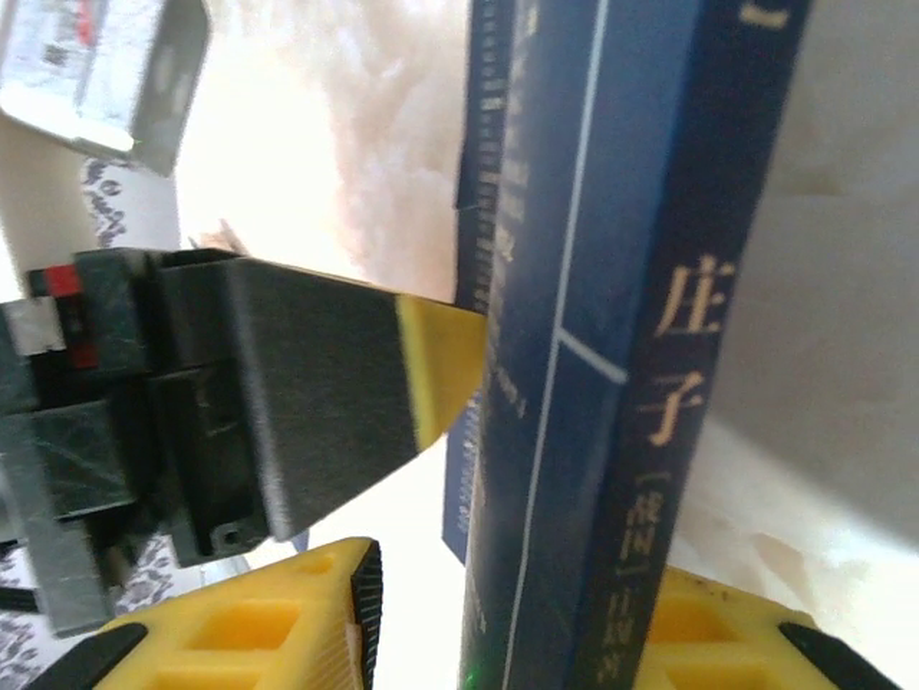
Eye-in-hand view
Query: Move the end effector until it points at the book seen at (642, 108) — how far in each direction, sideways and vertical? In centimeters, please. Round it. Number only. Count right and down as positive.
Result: [1, -7]
